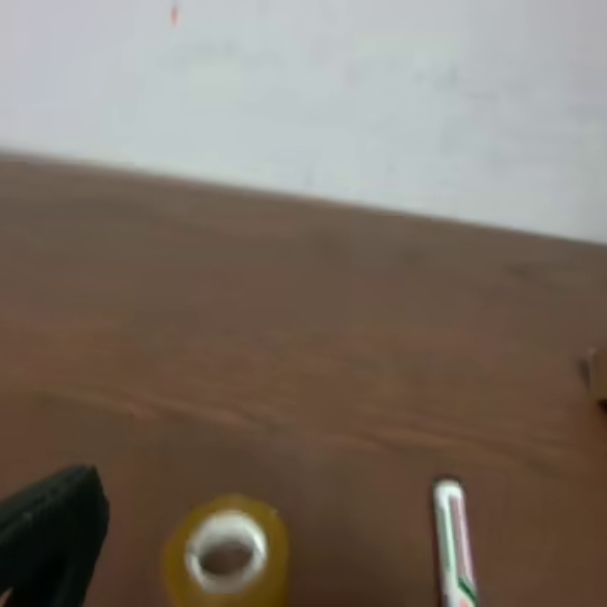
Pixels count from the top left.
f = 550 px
> Quick one: tapping the yellow tape roll @ column 225, row 548 to move it farther from the marker @ column 449, row 499. left or right side, as seen in the image?
right
> If you number the objects in this photo along a horizontal line so that the yellow tape roll @ column 225, row 548 gets a smaller number than the marker @ column 449, row 499, do you start counting from the left or right?
left
